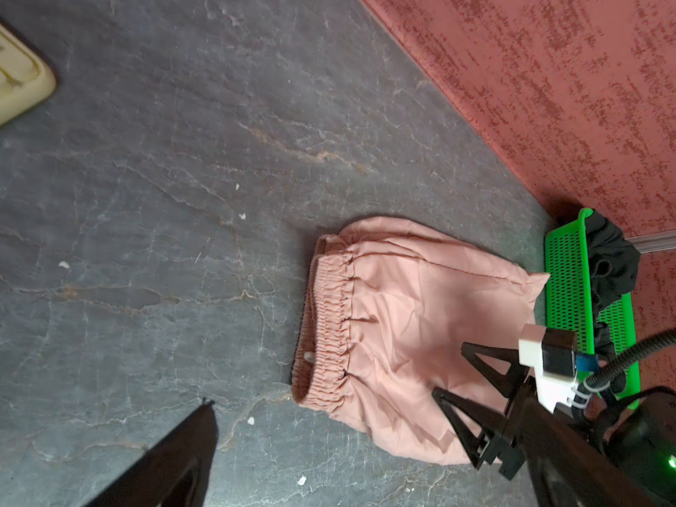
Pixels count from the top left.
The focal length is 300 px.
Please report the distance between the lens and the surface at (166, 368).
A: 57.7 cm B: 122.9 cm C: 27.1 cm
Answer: C
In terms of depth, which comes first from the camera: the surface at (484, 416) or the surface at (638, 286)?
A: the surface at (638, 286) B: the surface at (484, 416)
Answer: B
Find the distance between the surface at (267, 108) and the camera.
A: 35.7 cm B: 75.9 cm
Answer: A
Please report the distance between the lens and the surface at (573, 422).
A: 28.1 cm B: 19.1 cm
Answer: A
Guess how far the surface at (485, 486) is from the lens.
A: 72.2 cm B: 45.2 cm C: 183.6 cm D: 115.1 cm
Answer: B
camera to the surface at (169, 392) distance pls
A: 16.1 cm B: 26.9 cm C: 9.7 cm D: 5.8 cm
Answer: B
